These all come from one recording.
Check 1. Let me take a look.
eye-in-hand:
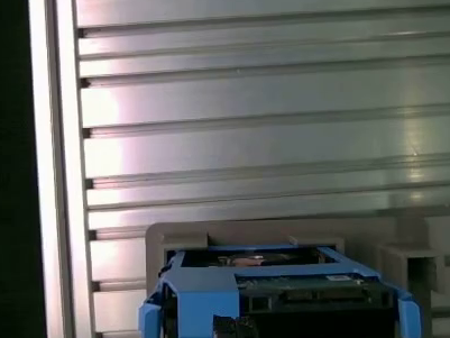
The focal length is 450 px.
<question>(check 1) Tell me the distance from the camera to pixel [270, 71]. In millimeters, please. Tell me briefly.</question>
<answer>Estimated at 350 millimetres.</answer>
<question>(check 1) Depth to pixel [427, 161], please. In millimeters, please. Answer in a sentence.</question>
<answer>It's 355 millimetres away.</answer>
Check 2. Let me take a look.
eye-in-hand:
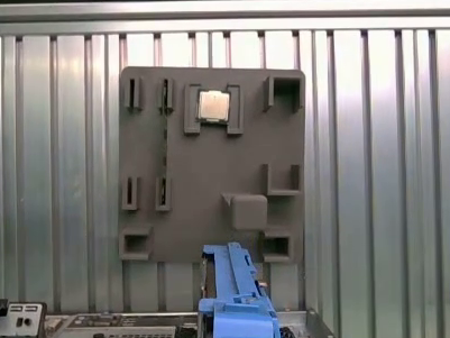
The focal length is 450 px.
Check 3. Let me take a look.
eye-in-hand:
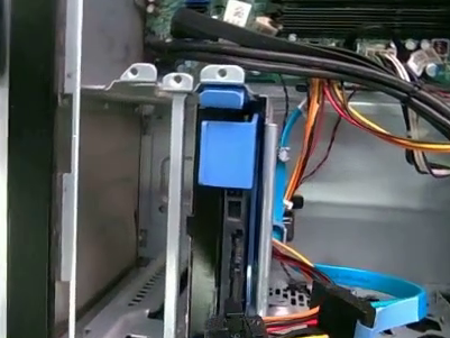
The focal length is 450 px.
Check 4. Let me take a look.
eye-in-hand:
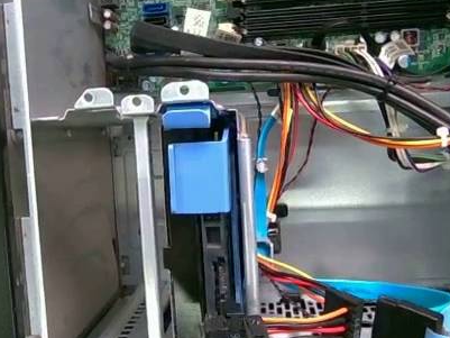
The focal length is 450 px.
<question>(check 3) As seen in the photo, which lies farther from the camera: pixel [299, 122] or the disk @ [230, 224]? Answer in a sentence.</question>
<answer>It would be pixel [299, 122].</answer>
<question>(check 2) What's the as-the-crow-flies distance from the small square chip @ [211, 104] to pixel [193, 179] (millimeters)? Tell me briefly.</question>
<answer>Just about 84 millimetres.</answer>
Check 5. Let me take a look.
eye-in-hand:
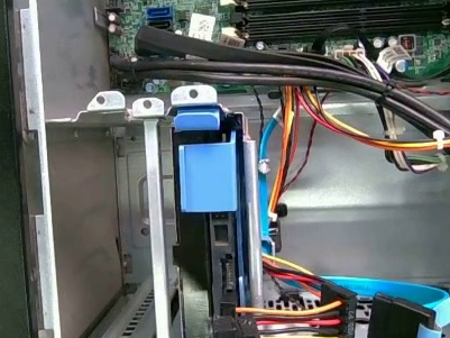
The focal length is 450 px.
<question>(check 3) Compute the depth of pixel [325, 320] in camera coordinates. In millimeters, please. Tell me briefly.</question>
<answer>181 millimetres or so.</answer>
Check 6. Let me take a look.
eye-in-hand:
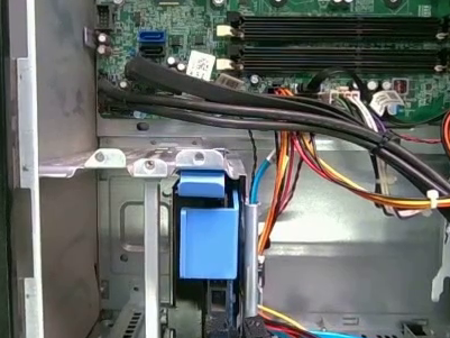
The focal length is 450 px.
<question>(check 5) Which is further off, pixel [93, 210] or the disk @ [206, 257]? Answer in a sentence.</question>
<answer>Pixel [93, 210] is the farther one.</answer>
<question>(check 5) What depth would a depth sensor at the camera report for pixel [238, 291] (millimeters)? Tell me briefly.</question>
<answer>Close to 179 millimetres.</answer>
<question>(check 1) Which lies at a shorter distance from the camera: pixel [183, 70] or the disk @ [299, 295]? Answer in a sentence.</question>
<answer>The disk @ [299, 295] is closer to the camera.</answer>
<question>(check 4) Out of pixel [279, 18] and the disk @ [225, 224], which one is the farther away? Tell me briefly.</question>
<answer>Pixel [279, 18], by depth.</answer>
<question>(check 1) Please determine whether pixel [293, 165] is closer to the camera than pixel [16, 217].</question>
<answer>Yep.</answer>
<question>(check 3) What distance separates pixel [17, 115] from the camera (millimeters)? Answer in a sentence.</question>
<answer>Its depth is about 169 millimetres.</answer>
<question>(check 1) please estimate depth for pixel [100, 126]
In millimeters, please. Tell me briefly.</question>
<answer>Roughly 346 millimetres.</answer>
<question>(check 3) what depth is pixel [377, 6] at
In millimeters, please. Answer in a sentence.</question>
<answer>That's 295 millimetres.</answer>
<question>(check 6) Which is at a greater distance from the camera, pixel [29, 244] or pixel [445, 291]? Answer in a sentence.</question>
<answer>Pixel [445, 291] is more distant.</answer>
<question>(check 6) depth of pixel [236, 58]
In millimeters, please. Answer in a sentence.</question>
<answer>It's about 283 millimetres away.</answer>
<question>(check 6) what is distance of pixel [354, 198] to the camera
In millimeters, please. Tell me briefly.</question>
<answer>About 322 millimetres.</answer>
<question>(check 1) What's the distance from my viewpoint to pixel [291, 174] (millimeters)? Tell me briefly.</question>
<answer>Close to 350 millimetres.</answer>
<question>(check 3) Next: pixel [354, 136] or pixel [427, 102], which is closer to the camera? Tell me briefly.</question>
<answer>Pixel [427, 102], by the look of it.</answer>
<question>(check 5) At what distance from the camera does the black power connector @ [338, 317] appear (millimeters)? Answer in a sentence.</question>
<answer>I'd estimate 178 millimetres.</answer>
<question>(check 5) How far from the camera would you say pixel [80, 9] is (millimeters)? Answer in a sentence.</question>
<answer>I'd estimate 264 millimetres.</answer>
